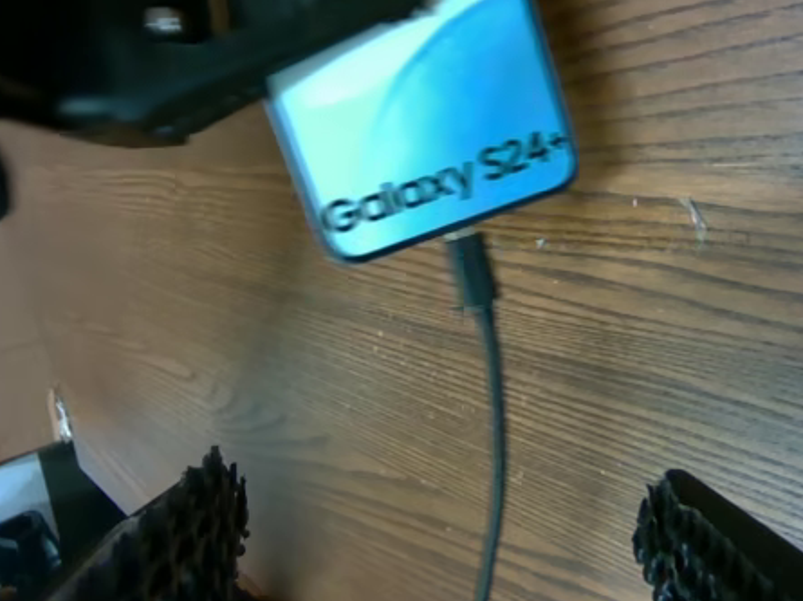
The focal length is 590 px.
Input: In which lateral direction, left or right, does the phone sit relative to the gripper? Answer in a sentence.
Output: To bring the tool in line with the phone, nudge it left.
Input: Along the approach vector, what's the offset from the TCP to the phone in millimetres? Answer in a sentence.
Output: Ignoring sideways offset, the phone is ahead of the fingertips along the gripper's pointing direction by 90 mm.
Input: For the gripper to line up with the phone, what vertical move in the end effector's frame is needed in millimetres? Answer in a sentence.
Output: In the end effector frame, the vertical misalignment between the approach axis and the phone is 46 mm up.
